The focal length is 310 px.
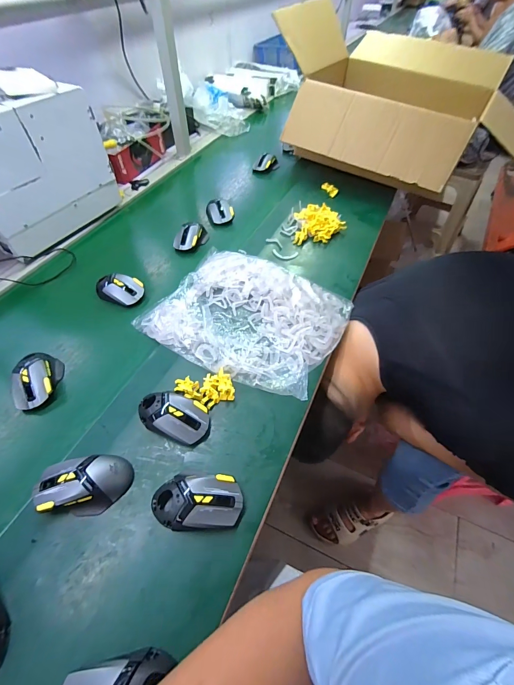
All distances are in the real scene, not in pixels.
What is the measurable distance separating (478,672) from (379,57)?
150.9 centimetres

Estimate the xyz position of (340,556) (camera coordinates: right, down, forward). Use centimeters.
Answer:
(25.8, 66.0, 96.1)

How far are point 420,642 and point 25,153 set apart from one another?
0.92m

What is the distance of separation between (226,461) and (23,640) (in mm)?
304

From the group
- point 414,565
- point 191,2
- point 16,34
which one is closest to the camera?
point 16,34

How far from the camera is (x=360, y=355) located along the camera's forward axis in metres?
0.59

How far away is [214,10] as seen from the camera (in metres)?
1.33

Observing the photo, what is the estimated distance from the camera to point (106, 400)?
20.85 inches

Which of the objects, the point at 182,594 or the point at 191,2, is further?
the point at 191,2

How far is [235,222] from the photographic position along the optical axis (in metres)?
0.86

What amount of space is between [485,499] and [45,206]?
1.52 meters

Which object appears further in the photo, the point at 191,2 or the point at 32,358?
the point at 191,2

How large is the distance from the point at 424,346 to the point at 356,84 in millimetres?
1154

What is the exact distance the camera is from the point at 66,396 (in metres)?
0.54

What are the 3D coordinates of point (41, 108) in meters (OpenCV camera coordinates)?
(-0.431, -0.469, 0.625)

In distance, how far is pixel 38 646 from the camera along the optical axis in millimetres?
365

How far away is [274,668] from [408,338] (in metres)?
0.44

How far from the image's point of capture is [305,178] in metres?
0.98

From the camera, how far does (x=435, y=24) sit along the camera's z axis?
73.07 inches

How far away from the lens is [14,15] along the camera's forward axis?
755 mm

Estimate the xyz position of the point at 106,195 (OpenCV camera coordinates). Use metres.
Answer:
(-0.394, -0.385, 0.818)

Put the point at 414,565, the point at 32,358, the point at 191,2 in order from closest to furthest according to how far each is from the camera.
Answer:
1. the point at 32,358
2. the point at 414,565
3. the point at 191,2

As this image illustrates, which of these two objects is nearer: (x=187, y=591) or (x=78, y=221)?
(x=187, y=591)
